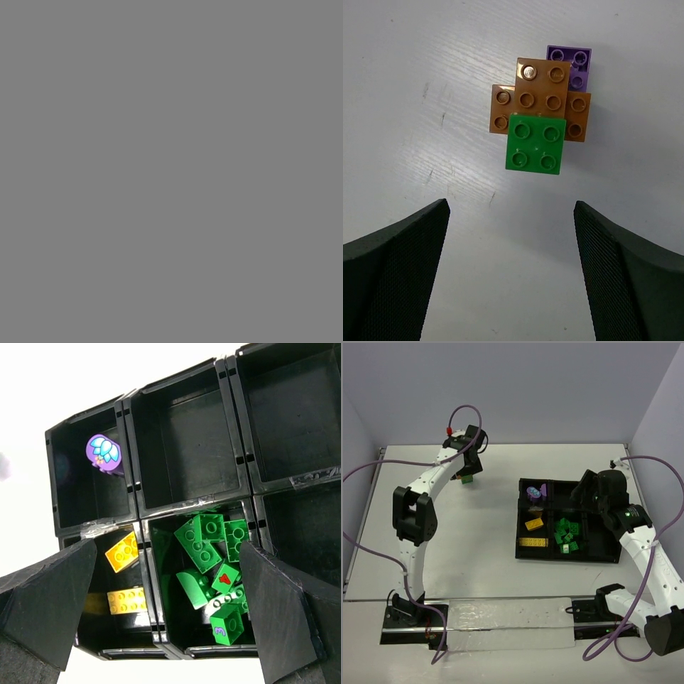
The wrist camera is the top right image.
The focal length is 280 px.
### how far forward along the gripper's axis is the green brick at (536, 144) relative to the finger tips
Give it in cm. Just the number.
3.0

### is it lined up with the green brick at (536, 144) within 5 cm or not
yes

